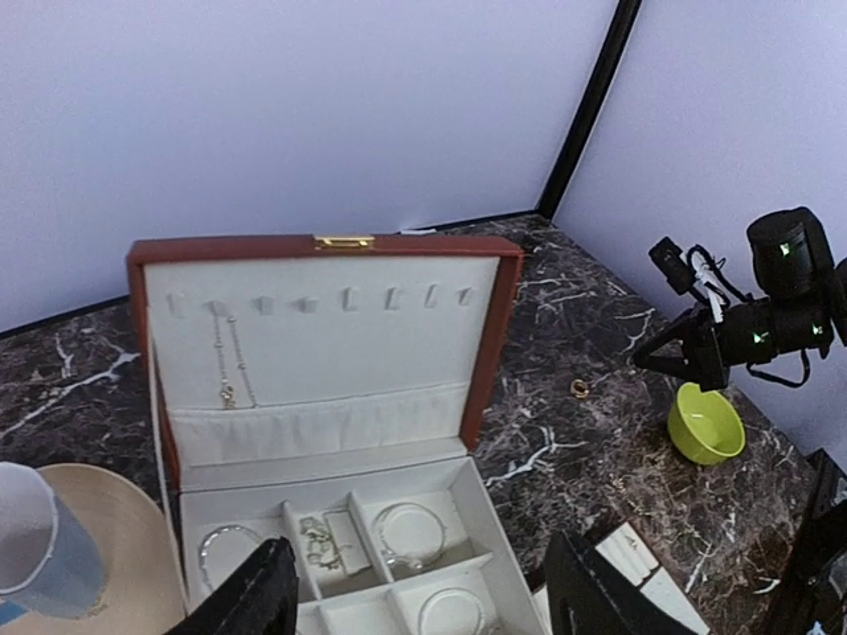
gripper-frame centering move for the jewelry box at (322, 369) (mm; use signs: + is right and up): [-61, -60]
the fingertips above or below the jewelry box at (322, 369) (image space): below
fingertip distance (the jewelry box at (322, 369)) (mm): 206
